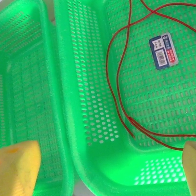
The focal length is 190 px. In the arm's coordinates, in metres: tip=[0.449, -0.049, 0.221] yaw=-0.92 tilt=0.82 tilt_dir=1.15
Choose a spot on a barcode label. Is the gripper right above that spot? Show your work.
Barcode label: pixel (164, 51)
Where the gripper would land: (174, 136)
Offset right in the image ≈ -0.008 m
Offset up in the image ≈ 0.128 m
Image right, in the arm's axes = (cos(yaw), sin(yaw)) = (cos(-0.92), sin(-0.92)) = (0.606, -0.796)
Image up, in the arm's axes = (-sin(yaw), cos(yaw)) = (0.796, 0.606)
Move = offset right * image right + offset up * image up = -0.008 * (0.606, -0.796) + 0.128 * (0.796, 0.606) = (0.097, 0.084) m
Goal = tip + move = (0.449, -0.049) + (0.097, 0.084) = (0.546, 0.035) m
Distance to move = sqrt(0.097^2 + 0.084^2) = 0.128 m
Lined up (within 0.02 m)? 0.128 >= 0.02, so no
